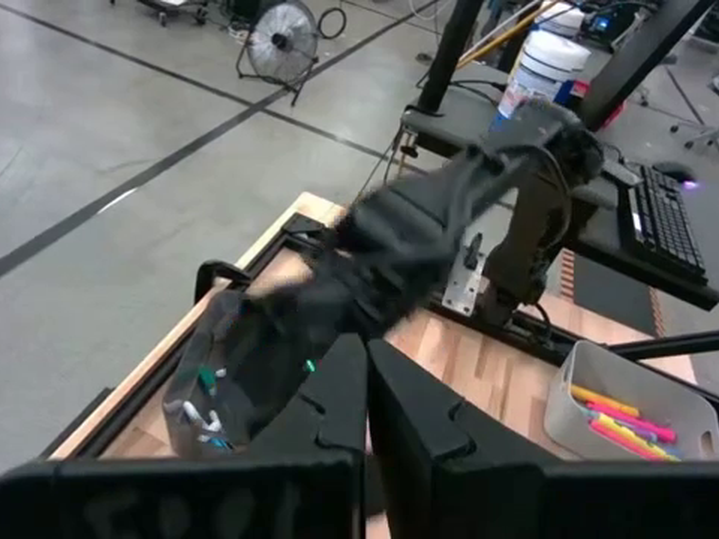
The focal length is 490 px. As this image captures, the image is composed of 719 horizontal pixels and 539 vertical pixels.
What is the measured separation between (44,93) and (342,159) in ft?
5.650

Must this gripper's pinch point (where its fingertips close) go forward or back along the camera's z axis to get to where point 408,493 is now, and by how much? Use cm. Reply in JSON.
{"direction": "back", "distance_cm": 3.7}

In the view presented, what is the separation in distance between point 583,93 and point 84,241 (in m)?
1.783

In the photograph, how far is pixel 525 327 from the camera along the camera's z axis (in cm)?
80.5

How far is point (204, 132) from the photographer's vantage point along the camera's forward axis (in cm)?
270.8

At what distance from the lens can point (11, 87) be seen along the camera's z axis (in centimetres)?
256.4

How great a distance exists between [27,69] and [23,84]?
207 mm

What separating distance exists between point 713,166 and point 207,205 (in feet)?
13.761

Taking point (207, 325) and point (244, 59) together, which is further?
point (244, 59)

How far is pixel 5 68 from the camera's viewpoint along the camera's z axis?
2.693m

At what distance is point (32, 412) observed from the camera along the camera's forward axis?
132.1 cm

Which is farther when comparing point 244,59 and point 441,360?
point 244,59

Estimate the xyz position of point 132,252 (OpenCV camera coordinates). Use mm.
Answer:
(-912, -69, 1886)

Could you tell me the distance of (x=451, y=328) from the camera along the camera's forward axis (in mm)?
782

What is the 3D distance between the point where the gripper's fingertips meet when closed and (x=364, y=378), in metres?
0.026

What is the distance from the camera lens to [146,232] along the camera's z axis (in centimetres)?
198.7

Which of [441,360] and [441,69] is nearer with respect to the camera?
[441,360]

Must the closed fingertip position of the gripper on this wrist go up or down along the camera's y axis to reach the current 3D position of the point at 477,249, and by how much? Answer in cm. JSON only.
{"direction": "up", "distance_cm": 5.7}

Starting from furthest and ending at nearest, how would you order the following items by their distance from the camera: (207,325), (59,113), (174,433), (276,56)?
(276,56) → (59,113) → (207,325) → (174,433)

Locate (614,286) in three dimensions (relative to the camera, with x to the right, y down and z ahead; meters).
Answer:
(1.218, 0.083, 2.400)

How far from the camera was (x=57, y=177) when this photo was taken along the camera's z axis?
2104 millimetres

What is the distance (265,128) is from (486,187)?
2.757 meters

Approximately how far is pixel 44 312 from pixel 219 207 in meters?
0.902

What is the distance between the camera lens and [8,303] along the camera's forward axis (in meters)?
1.564

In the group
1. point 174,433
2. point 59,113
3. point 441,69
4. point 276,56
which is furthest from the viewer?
point 276,56

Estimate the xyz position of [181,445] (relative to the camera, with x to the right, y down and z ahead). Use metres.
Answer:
(-0.189, 0.187, 0.501)

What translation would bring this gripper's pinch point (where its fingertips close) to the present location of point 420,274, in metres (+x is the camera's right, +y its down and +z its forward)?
(0.036, -0.017, 0.204)
